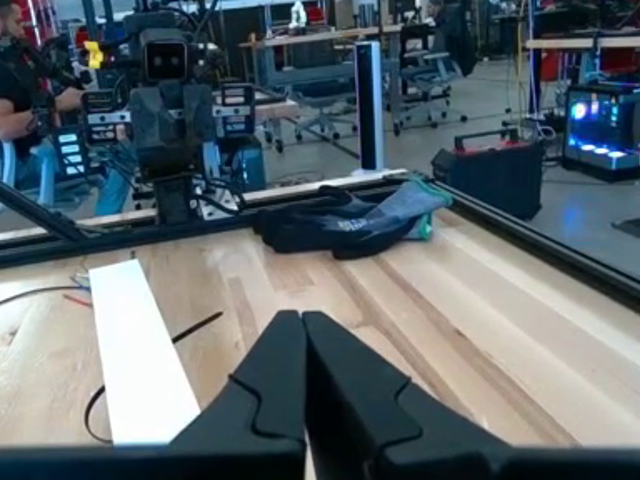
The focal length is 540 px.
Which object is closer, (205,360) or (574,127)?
(205,360)

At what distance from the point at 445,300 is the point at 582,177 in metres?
3.345

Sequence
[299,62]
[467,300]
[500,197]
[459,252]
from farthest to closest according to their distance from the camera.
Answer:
[299,62] → [500,197] → [459,252] → [467,300]

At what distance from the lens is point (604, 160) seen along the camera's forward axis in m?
3.437

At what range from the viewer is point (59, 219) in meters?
0.706

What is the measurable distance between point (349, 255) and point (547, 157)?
139.72 inches

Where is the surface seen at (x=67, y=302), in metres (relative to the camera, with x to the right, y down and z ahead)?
(-0.280, 0.069, 0.574)

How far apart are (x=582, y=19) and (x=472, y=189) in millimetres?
1914

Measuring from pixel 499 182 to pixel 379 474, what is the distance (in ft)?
9.151

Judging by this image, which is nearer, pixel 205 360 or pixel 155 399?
pixel 155 399

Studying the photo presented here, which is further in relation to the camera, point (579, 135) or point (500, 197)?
point (579, 135)

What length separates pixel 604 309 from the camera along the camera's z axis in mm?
478

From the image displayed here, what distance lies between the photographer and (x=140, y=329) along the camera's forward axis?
423 mm

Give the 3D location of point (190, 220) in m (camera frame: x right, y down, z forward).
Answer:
(-0.183, -0.027, 0.754)

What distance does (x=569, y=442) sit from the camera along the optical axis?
0.335 metres

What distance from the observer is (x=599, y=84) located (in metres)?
3.510

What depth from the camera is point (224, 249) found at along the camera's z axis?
69.1 centimetres

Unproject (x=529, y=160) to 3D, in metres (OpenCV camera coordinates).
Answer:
(0.996, -0.380, 2.759)

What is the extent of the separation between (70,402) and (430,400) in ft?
1.328

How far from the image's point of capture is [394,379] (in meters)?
0.078

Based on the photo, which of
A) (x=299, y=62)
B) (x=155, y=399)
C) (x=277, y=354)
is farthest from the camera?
(x=299, y=62)

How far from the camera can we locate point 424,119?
470.7 cm

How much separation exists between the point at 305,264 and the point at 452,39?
15.149ft
